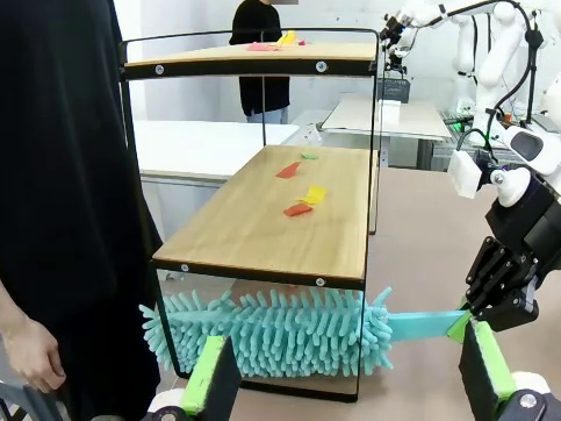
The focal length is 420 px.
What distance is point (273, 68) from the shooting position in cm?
29.1

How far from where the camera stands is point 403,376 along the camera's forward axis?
0.440 m

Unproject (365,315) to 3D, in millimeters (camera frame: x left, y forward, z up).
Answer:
(-80, 385, -100)

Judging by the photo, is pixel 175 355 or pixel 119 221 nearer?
pixel 175 355

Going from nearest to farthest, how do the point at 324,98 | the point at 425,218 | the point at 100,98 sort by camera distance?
the point at 100,98 < the point at 425,218 < the point at 324,98

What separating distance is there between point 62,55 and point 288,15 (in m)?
3.125

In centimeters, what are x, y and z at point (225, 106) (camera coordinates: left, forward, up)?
(39.6, 290.9, 73.7)

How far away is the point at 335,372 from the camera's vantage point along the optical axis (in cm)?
38.2

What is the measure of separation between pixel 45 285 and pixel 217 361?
0.542 m

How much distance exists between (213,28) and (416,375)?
258.9 cm

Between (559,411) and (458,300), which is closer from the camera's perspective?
(559,411)

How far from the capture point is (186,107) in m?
2.370

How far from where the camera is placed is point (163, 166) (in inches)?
46.10

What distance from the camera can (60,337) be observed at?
593mm

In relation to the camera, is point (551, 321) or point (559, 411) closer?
point (559, 411)

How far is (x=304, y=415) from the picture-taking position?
1.312ft

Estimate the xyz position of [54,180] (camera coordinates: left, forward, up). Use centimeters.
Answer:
(32.0, 53.4, 4.4)

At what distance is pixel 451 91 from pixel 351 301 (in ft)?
10.574

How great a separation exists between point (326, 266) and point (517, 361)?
11.54 inches

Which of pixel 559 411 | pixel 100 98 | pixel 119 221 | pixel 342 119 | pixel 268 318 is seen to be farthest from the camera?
pixel 342 119

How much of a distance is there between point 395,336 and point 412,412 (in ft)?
0.299

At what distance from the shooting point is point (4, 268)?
496 millimetres

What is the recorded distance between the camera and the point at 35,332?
1.684ft
